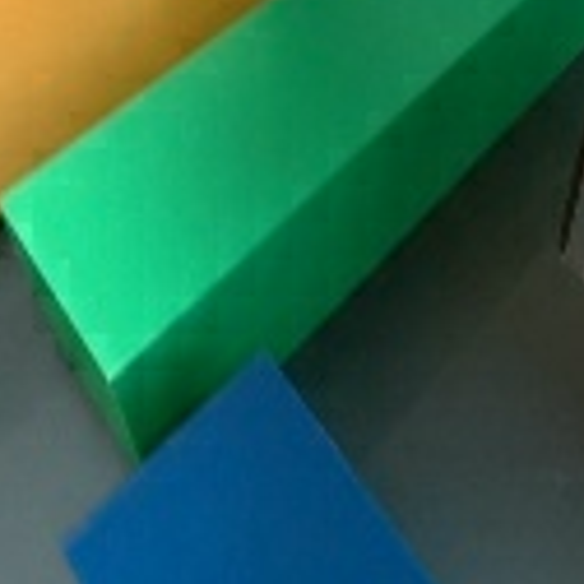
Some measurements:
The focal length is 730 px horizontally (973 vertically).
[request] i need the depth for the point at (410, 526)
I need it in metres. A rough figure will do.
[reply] The distance between the lens and the point at (410, 526) is 0.14m.
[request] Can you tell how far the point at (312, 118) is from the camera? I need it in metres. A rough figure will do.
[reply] Measured from the camera, the point at (312, 118) is 0.14m away.
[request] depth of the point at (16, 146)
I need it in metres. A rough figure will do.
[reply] The camera sees the point at (16, 146) at a depth of 0.17m.
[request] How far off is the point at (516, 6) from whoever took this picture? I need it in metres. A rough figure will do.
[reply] The camera depth at the point at (516, 6) is 0.15m.
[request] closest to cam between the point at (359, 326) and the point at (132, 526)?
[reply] Out of the point at (359, 326) and the point at (132, 526), closest to the camera is the point at (132, 526).
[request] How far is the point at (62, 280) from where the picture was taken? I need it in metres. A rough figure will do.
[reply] The camera depth at the point at (62, 280) is 0.13m.
